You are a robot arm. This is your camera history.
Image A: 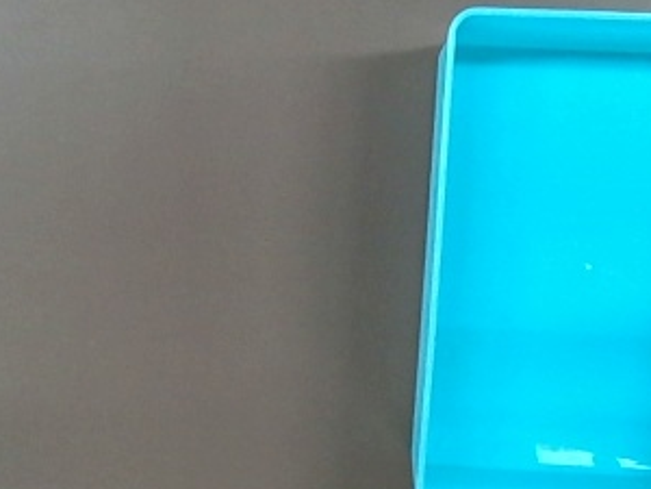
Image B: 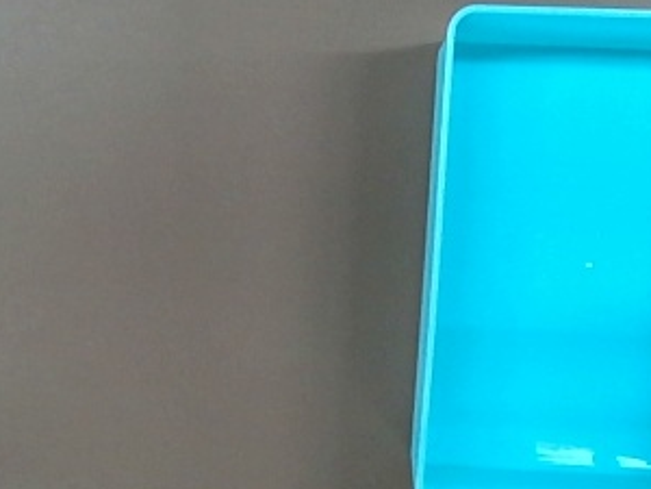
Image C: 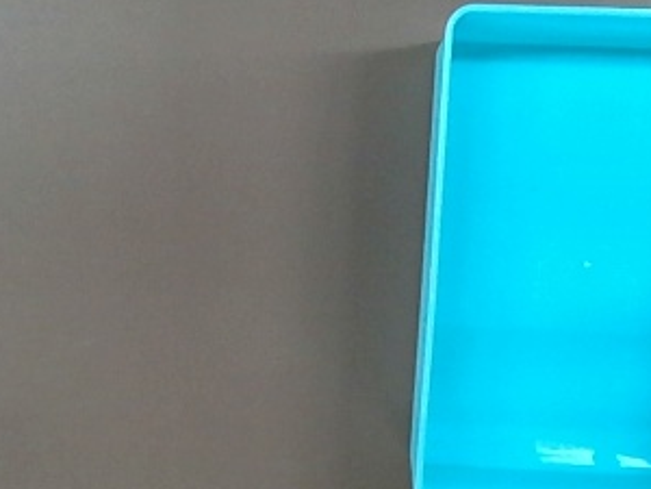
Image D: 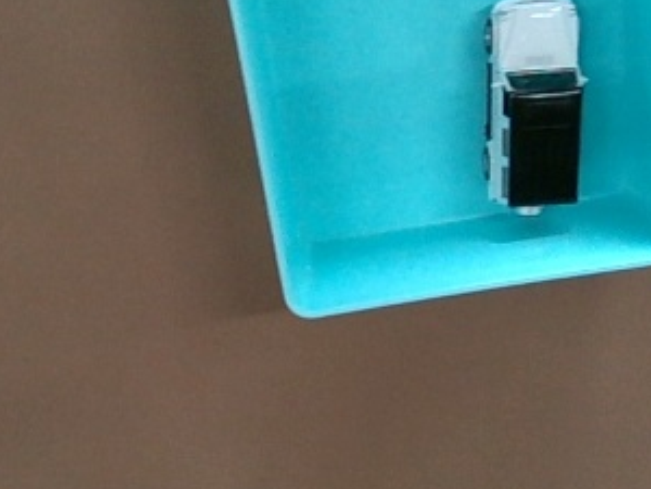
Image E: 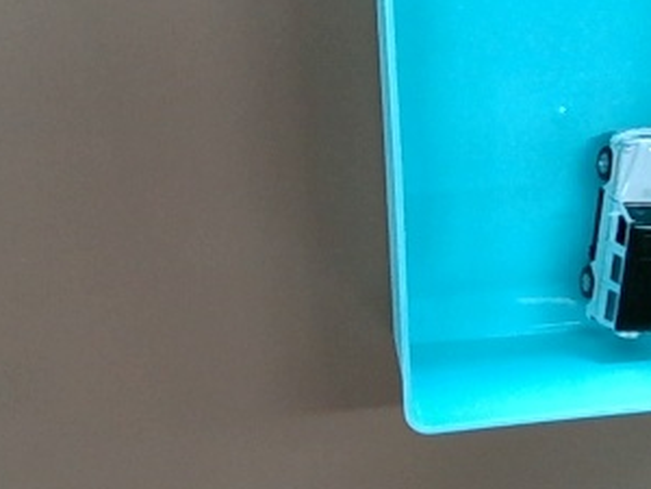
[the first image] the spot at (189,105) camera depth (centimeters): 57
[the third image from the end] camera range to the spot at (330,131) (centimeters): 57
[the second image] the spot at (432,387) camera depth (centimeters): 61
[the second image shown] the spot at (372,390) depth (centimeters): 60
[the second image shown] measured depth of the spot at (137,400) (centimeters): 60
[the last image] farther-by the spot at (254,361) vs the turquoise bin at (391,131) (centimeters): 14
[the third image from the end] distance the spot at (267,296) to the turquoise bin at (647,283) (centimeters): 26
